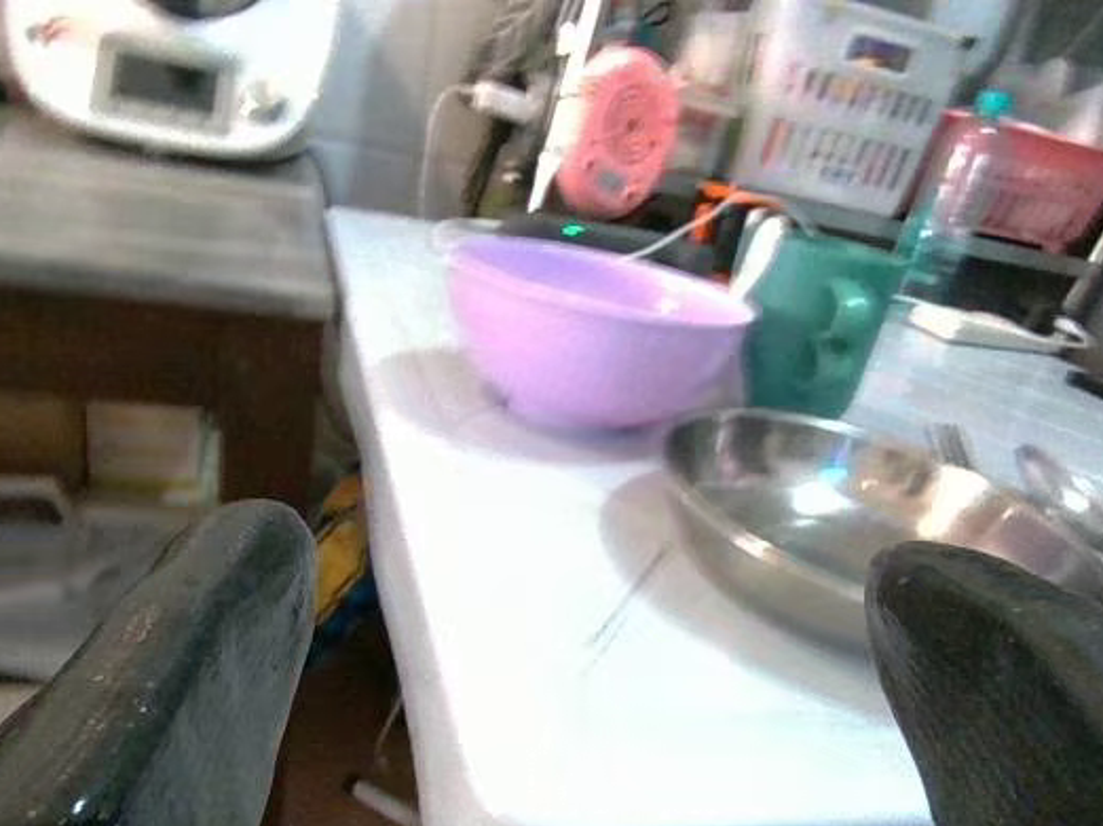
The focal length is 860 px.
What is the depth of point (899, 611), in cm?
9.5
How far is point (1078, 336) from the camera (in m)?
0.893
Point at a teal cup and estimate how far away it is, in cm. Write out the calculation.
Position in the image: (825, 294)
Endpoints: (754, 301), (871, 349)
Size in pixels = sqrt((871 - 754)**2 + (349 - 301)**2) = 126 px
Physical size ~ 6.2 cm
Distance = focal length * physical size / size in pixels = 860 * 6.2 / 126 = 42.3 cm
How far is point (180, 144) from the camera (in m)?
0.793
